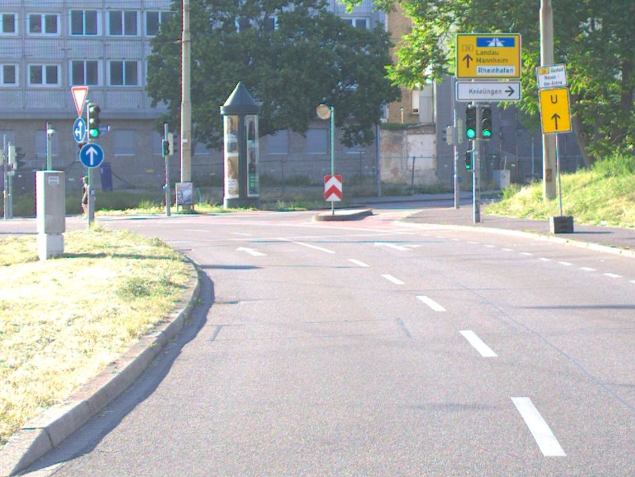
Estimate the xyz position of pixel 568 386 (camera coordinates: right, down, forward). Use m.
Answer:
(1.77, 1.04, 15.50)

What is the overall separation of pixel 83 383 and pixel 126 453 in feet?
9.93

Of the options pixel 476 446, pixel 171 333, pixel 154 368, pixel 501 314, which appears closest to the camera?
pixel 476 446

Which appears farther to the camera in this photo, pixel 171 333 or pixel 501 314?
pixel 501 314

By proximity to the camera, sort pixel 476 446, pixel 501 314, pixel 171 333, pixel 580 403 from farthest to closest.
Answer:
pixel 501 314
pixel 171 333
pixel 580 403
pixel 476 446

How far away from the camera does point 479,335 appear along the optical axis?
802 inches

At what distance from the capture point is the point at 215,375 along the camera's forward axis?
55.3 feet

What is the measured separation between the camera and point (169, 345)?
18577 mm

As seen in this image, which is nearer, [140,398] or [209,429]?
[209,429]

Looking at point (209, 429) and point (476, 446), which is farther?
point (209, 429)

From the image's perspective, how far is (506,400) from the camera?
14.6 m

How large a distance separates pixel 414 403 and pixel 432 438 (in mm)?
1800

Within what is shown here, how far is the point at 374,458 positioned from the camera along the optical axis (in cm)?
1186

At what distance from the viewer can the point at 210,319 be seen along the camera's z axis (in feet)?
79.0

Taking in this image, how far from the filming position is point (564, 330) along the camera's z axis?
20800mm

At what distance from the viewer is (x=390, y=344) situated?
19.5 m

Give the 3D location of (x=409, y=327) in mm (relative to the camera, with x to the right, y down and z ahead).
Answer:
(909, 873, 21804)

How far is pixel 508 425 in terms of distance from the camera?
43.5ft

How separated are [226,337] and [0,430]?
8569mm

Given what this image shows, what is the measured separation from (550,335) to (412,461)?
329 inches

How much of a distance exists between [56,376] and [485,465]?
491 centimetres

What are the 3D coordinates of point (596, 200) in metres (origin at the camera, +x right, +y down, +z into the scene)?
(6.91, -0.92, 54.23)

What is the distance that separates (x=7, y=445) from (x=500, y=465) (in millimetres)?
2639
